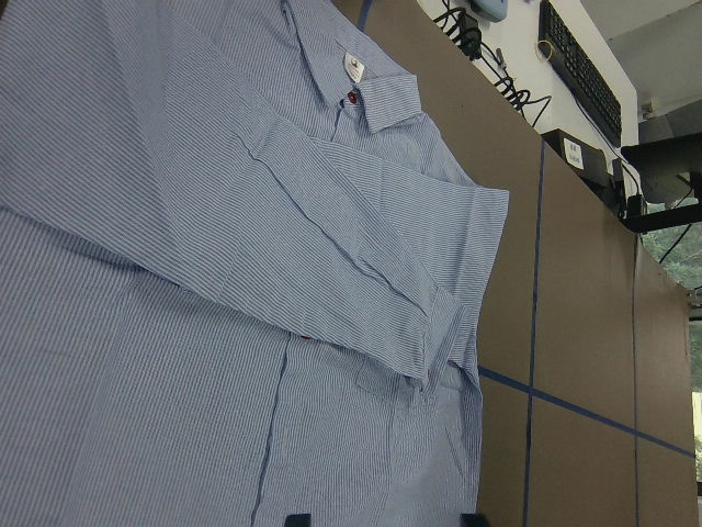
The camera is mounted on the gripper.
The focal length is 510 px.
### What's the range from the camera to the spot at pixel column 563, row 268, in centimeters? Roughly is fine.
81 cm

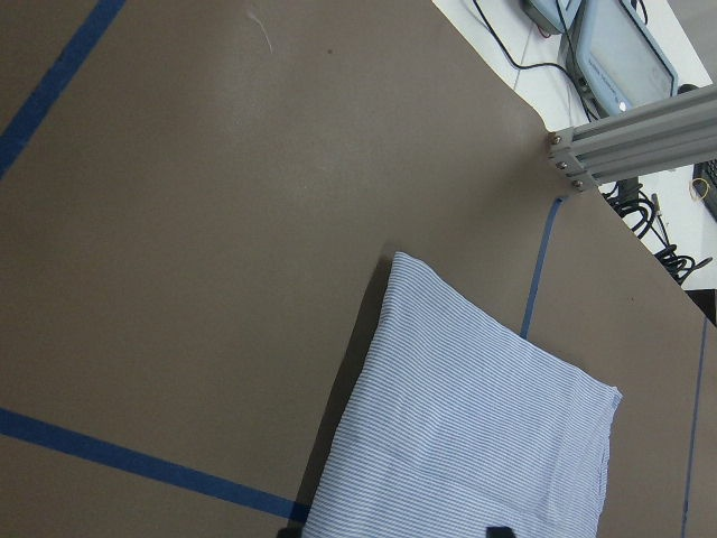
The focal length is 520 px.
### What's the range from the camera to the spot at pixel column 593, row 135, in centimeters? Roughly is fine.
49 cm

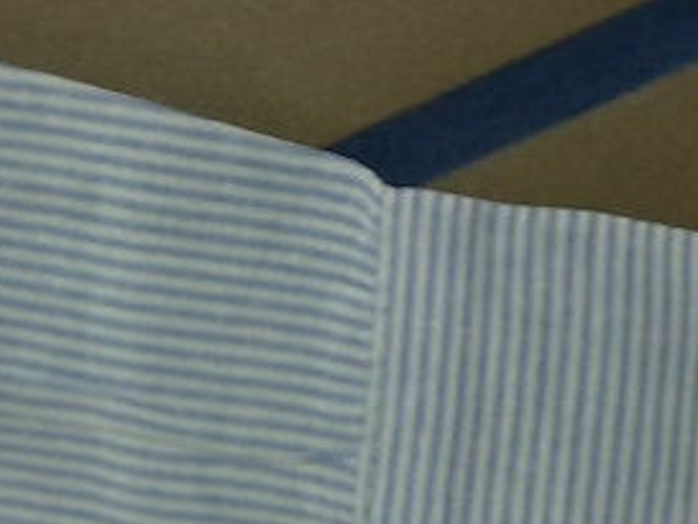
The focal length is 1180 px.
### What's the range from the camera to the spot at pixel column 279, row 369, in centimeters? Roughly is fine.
16 cm

